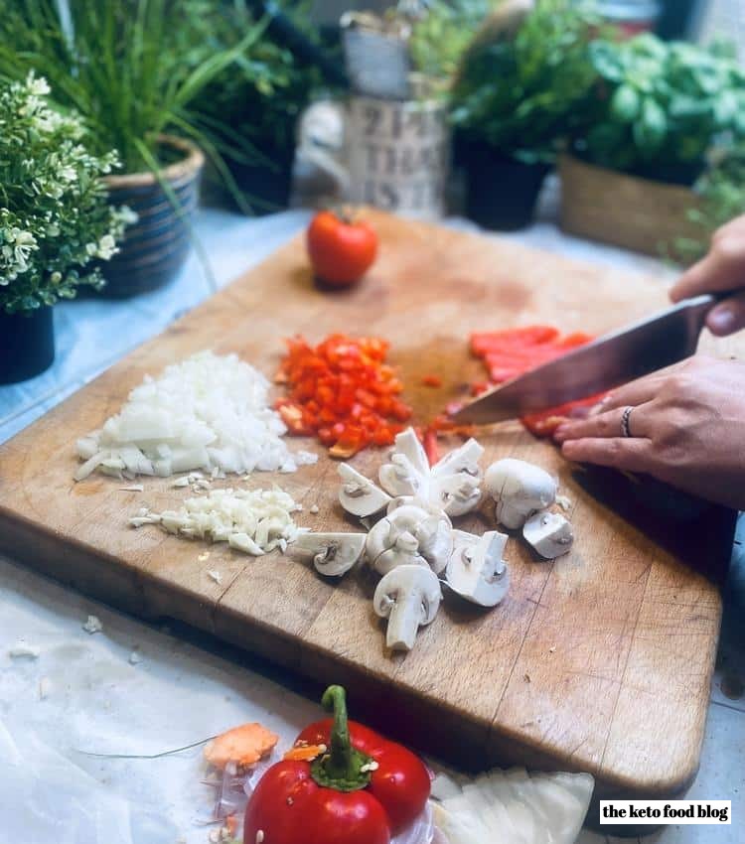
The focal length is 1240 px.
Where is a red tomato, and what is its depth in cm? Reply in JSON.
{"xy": [340, 248], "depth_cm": 93.3}
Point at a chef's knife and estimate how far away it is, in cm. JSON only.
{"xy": [598, 363], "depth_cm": 81.0}
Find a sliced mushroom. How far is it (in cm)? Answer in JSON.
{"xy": [406, 603], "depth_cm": 66.5}
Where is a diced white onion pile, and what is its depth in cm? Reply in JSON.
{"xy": [194, 425], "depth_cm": 75.3}
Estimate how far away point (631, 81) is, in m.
1.057
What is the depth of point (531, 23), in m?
1.049
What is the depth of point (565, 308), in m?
0.950
